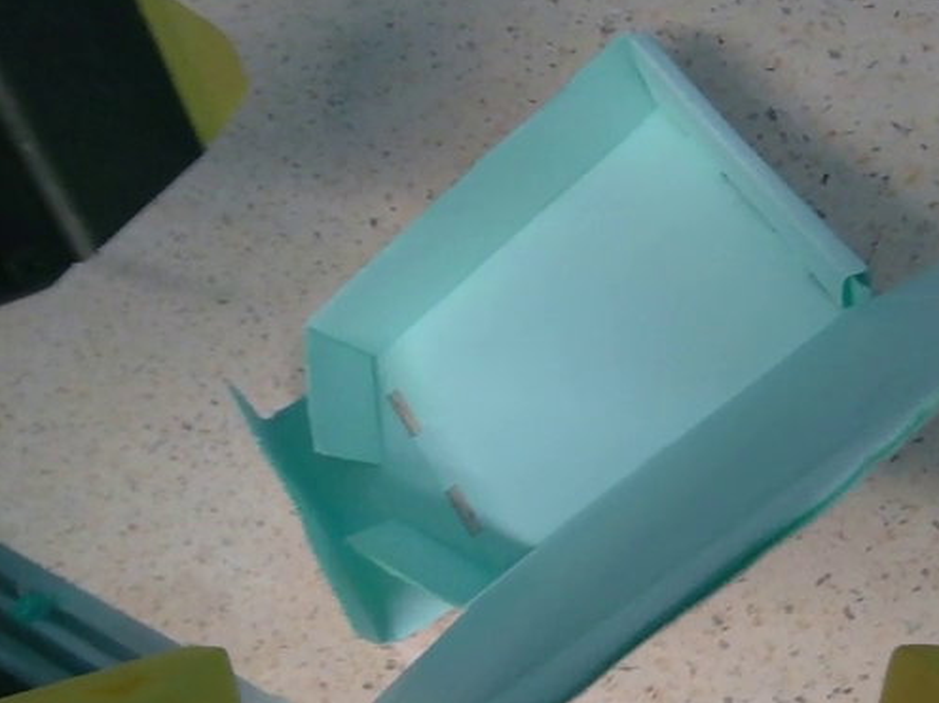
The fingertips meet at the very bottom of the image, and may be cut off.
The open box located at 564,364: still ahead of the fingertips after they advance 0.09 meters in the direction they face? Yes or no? Yes.
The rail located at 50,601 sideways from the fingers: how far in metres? For the rail located at 50,601: 0.236 meters to the left.
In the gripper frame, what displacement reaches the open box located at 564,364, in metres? The hand-frame displacement from the fingertips to the open box located at 564,364 is 0.004 meters to the right, 0.029 meters down and 0.172 meters forward.
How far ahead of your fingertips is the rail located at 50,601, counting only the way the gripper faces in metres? The rail located at 50,601: 0.200 meters.
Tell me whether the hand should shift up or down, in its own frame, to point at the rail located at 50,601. To aim directly at the rail located at 50,601, the end effector must shift, in its own frame, down.
